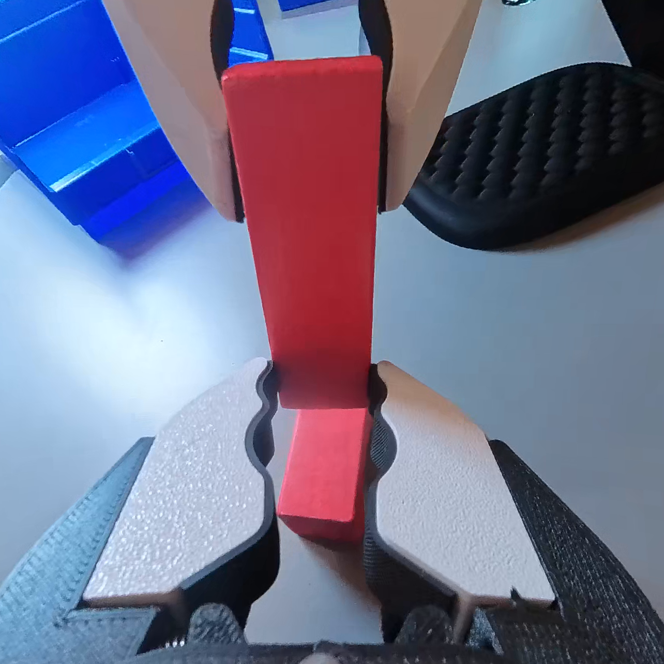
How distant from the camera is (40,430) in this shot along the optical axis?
0.751ft

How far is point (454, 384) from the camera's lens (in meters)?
0.201

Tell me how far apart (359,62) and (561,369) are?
0.167 m

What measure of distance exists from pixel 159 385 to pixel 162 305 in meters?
0.066

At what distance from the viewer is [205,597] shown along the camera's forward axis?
59mm

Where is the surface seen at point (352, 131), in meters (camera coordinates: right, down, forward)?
(0.004, -0.037, 0.086)

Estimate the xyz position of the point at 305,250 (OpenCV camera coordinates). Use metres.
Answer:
(-0.006, -0.018, 0.101)

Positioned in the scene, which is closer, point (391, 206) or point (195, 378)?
point (391, 206)

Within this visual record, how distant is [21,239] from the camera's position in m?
0.369

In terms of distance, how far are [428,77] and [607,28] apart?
410 millimetres

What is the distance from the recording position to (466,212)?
0.833 ft

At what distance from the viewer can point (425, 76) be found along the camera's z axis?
0.097 meters

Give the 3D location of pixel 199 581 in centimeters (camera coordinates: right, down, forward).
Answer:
(-2.0, 3.9, 5.9)

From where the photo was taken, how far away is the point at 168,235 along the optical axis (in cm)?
33.0

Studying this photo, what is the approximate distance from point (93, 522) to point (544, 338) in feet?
0.674

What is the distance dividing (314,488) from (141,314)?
0.189 meters

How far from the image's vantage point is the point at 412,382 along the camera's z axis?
0.375ft

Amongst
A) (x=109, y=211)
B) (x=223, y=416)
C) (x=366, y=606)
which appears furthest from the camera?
(x=109, y=211)

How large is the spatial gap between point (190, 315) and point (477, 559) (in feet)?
0.782

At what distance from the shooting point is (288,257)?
10.2 centimetres

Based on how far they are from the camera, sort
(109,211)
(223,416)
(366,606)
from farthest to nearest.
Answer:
1. (109,211)
2. (366,606)
3. (223,416)

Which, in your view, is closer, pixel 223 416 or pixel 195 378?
pixel 223 416
